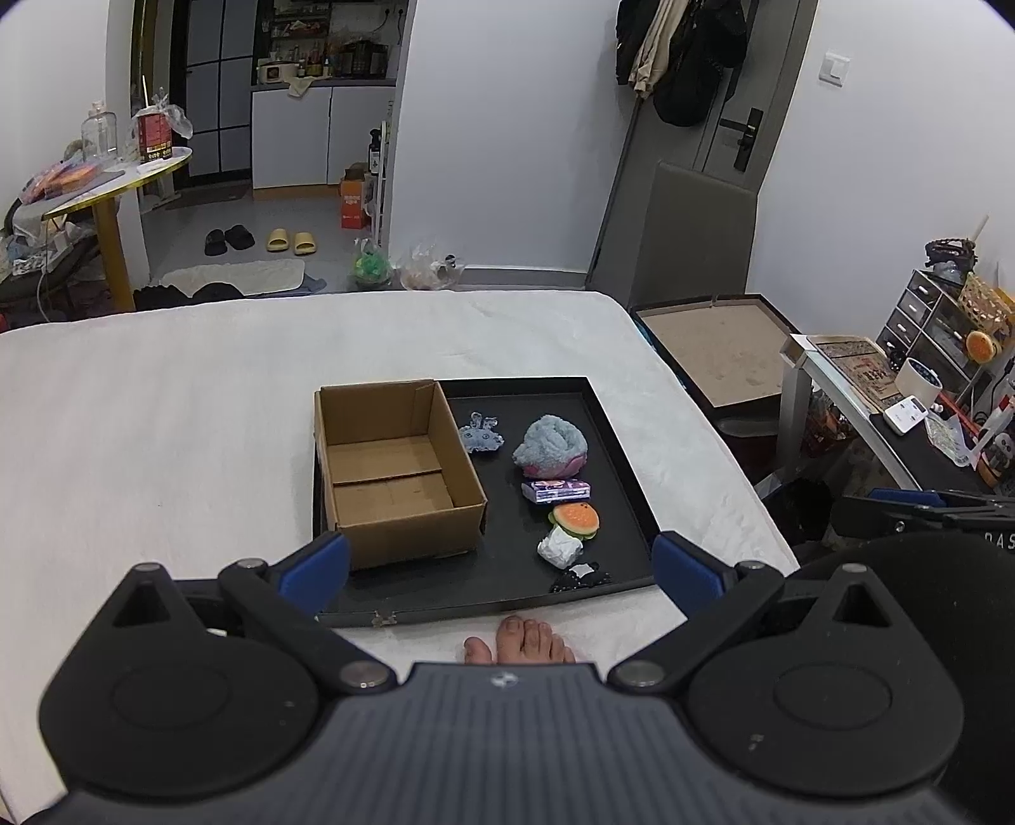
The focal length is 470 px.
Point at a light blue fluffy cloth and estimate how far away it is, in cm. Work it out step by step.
Location: (555, 448)
Opposite edges: (537, 478), (569, 422)
Apparent size = sqrt((569 - 537)**2 + (478 - 422)**2) = 64 px
Real size ~ 8.7 cm
Depth = focal length * real size / apparent size = 470 * 8.7 / 64 = 63.9 cm
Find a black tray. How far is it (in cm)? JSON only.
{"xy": [505, 574], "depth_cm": 52.3}
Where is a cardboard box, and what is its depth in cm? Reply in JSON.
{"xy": [403, 494], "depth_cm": 56.8}
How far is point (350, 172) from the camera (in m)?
2.129
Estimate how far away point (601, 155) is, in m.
1.705
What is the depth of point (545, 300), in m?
1.013
